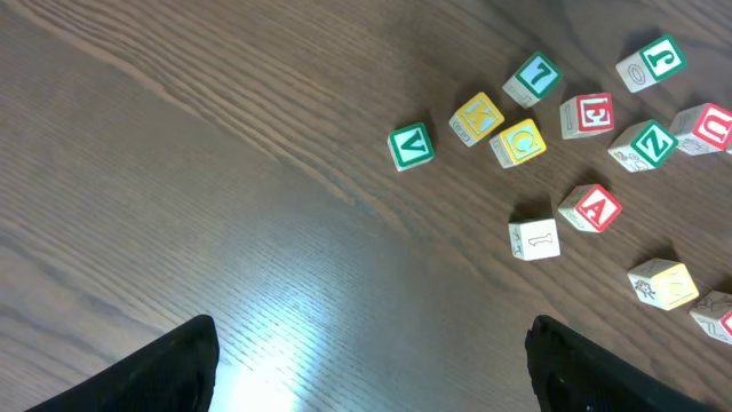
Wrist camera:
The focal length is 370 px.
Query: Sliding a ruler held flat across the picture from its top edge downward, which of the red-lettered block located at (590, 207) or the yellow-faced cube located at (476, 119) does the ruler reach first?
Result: The yellow-faced cube.
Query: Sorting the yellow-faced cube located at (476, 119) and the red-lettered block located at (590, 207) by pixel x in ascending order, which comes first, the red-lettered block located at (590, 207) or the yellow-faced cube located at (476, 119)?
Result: The yellow-faced cube.
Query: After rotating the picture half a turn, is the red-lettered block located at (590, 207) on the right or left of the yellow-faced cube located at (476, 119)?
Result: Left.
